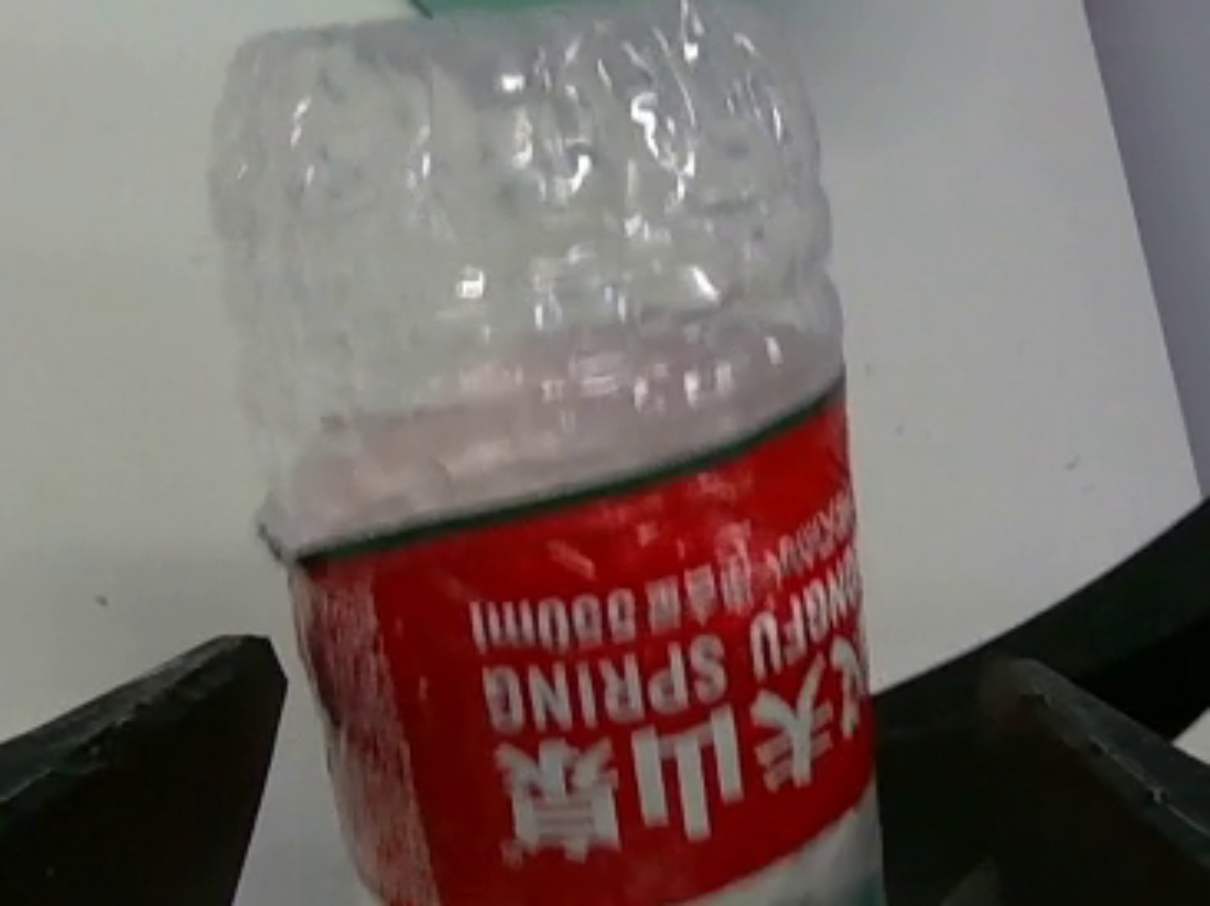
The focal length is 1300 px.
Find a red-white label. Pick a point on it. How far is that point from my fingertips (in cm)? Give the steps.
Where the fingertips would meet: pixel (618, 680), depth ≈ 14.9 cm
Red-white label: pixel (593, 702), depth ≈ 13.1 cm
Ahead = object depth - fingertip depth = 13.1 - 14.9 = -1.8 cm
Right of the fingertips ≈ -0.2 cm
Down from the fingertips ≈ 0.0 cm
Straight-line distance = √(ahead² + right² + down²) = √((-1.8)² + (-0.2)² + 0.0²) = 1.8 cm
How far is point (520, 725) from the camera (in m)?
0.131
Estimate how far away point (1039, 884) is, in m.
0.125
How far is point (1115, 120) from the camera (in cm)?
82.5
